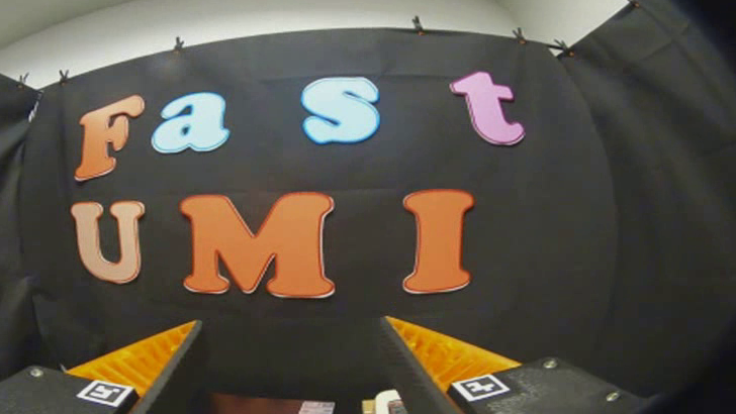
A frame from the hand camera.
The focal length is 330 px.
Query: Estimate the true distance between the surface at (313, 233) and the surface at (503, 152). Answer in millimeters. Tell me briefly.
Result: I'd say 490 millimeters.
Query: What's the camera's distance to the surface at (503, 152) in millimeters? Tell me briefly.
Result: The surface at (503, 152) sits about 735 millimeters away.
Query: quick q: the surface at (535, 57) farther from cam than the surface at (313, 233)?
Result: yes
